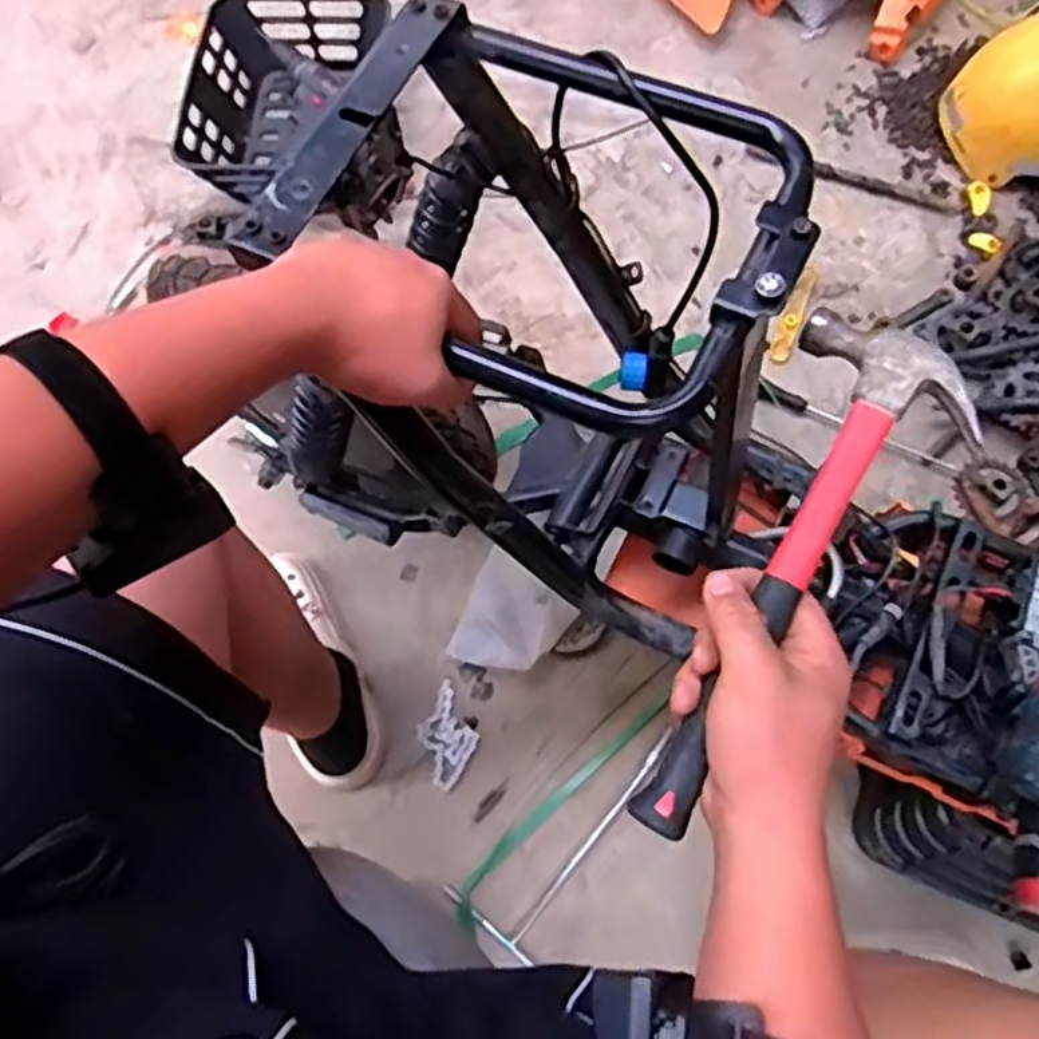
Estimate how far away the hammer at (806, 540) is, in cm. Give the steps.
Opposite edges: (867, 335), (679, 841)
True size across the view ≈ 27.2 cm
Size in pixels = √((867 − 679)² + (841 − 335)²) = 540 px
Focal length ≈ 870 px
Depth = focal length × true size / size in pixels = 870 × 27.2 / 540 = 43.8 cm
